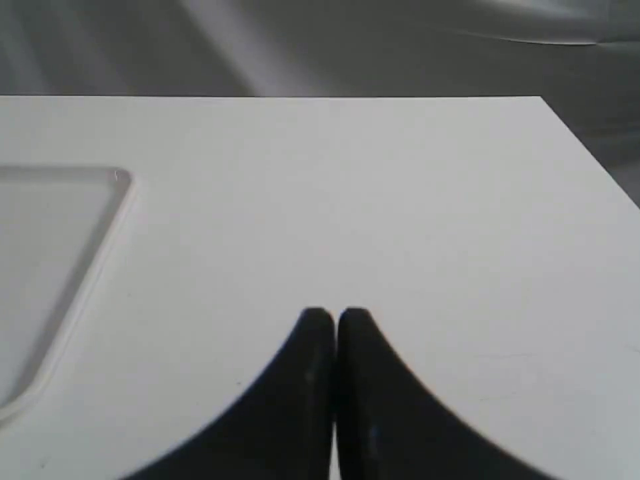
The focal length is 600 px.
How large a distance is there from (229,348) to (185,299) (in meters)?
0.05

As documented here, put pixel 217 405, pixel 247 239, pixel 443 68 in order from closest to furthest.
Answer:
pixel 217 405, pixel 247 239, pixel 443 68

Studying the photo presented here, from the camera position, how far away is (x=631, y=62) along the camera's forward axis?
1.28m

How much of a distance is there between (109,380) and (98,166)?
0.814 feet

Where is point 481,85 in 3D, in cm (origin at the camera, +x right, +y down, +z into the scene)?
(34.3, -32.9, 126.2)

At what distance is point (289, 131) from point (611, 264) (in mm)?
330

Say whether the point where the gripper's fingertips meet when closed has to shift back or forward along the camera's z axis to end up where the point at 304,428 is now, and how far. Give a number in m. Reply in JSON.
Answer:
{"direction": "back", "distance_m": 0.048}

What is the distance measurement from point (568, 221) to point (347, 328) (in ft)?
1.48

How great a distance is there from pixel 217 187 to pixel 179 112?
0.538 feet

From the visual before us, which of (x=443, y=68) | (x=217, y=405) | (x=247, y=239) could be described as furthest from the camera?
(x=443, y=68)

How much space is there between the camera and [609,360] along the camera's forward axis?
375 mm

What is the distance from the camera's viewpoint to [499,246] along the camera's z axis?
470mm

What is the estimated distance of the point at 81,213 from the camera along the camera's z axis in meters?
0.47

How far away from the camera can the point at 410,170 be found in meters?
0.56

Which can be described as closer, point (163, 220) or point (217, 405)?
point (217, 405)

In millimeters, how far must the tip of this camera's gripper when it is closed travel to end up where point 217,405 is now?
230

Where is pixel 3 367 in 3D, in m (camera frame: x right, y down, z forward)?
(-0.179, 0.072, 0.345)

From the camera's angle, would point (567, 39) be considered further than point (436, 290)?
Yes

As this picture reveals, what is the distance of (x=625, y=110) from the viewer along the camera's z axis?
1345 mm

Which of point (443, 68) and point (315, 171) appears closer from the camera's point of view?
point (315, 171)

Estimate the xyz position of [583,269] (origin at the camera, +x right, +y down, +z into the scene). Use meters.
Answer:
(0.199, 0.022, 0.451)

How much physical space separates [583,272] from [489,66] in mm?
899

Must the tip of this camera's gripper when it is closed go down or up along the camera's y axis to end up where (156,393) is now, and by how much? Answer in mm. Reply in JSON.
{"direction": "down", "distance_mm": 62}

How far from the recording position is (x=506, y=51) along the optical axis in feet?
4.04

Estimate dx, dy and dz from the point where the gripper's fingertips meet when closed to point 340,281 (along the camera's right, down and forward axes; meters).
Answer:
(0.010, 0.005, 0.302)

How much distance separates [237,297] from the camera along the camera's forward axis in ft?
1.32

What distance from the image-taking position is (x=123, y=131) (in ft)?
1.95
